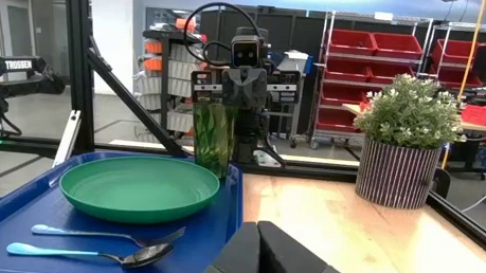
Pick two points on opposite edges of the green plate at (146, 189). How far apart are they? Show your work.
Real size: about 23.0 cm
Opposite edges: (61, 190), (217, 190)
Apparent size = 217 - 61 = 156 px
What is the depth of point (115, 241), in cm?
43.8
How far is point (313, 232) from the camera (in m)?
0.51
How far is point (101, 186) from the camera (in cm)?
57.1
